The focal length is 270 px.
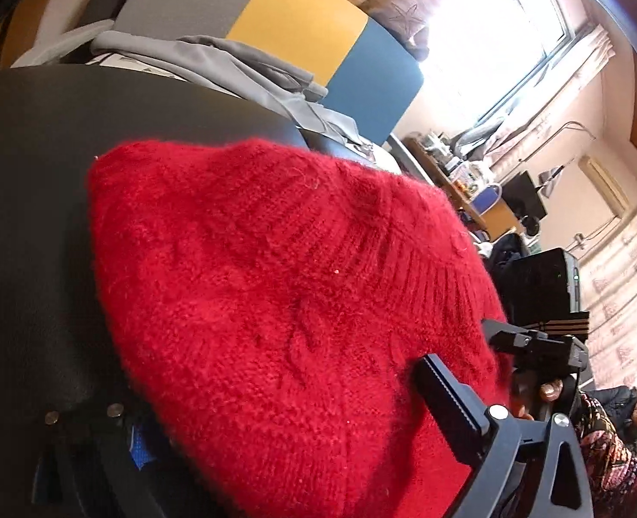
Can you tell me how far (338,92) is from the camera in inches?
32.00

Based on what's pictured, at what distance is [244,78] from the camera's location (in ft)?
1.729

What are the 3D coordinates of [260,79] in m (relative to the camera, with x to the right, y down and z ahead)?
(-0.150, -0.484, 0.580)

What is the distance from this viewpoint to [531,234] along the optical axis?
2.044 m

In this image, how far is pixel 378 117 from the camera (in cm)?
94.4

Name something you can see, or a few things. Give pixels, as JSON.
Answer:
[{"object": "red knitted sweater", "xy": [271, 303]}]

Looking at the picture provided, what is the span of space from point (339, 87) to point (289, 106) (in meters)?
0.282

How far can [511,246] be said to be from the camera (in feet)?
1.745

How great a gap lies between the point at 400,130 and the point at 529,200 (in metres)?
1.752

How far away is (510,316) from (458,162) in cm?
111.3

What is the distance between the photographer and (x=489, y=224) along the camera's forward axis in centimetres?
203.3

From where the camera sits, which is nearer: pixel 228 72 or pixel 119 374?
pixel 119 374

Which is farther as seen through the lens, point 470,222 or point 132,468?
point 470,222

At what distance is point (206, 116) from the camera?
241 mm

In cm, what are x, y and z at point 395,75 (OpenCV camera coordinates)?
(30.9, -72.9, 83.1)

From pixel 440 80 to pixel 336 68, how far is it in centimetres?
81.3

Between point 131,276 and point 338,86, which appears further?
point 338,86

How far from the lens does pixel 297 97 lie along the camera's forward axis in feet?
2.279
